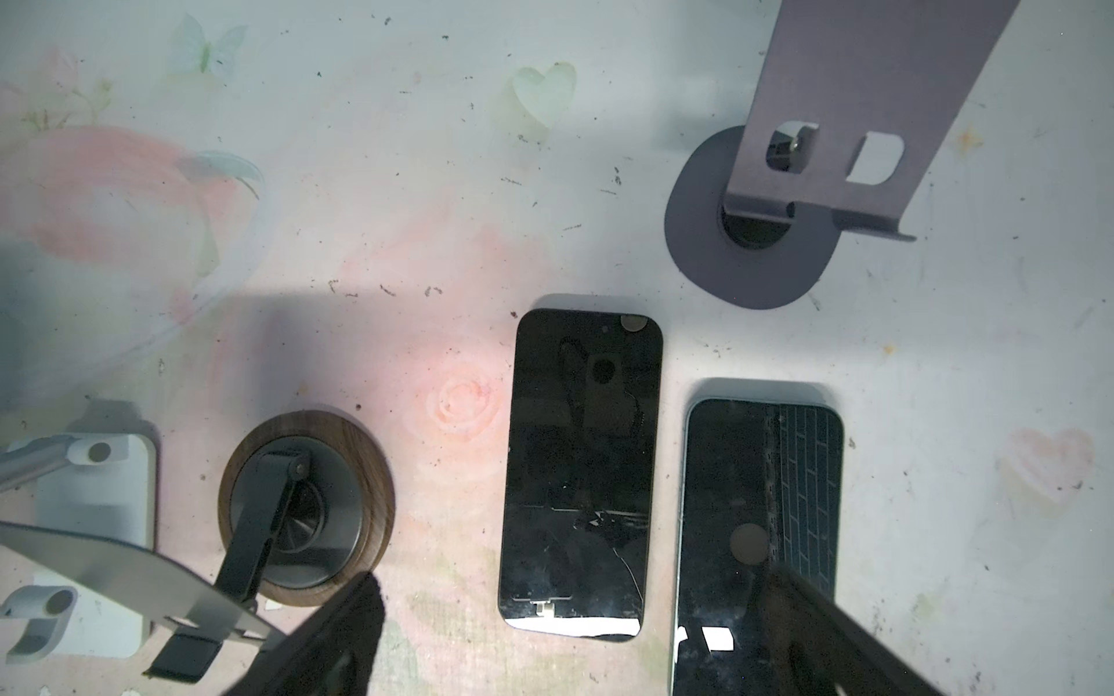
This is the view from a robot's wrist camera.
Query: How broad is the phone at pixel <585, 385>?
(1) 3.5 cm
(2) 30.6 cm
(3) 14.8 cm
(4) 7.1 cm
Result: 4
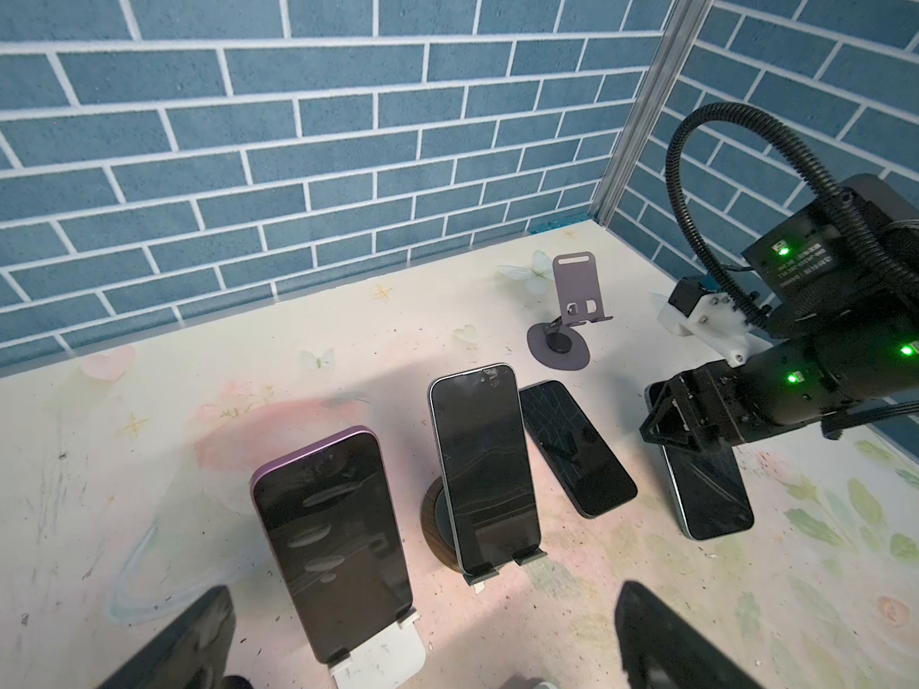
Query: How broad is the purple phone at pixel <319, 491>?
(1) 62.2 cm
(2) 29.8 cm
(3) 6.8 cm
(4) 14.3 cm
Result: 3
